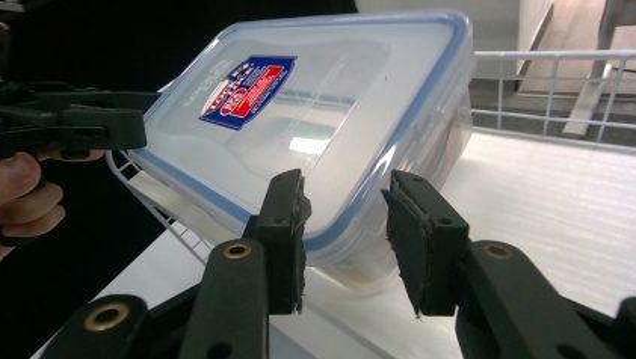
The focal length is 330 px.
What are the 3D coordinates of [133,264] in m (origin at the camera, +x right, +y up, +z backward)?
(-0.302, -0.140, -0.535)

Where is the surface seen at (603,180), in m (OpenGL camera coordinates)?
(0.141, 0.000, -0.161)

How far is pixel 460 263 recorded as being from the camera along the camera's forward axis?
0.229 feet

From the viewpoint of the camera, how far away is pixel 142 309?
5.9cm

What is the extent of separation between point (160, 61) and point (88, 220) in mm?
567

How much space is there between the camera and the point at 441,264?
0.071m

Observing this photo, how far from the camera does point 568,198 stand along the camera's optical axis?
6.33 inches

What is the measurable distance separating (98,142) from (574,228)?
0.251m

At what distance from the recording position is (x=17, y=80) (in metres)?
0.836

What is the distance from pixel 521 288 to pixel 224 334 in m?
0.050

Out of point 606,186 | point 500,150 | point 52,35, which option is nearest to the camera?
point 606,186

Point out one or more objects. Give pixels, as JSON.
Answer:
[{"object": "tilted box", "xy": [324, 125]}]

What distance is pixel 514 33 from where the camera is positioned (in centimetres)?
142.5

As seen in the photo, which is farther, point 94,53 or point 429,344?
point 94,53

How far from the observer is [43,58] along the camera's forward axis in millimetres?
853

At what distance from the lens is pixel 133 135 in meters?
0.192

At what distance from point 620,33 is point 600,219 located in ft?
5.749

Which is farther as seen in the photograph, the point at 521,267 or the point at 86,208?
the point at 86,208
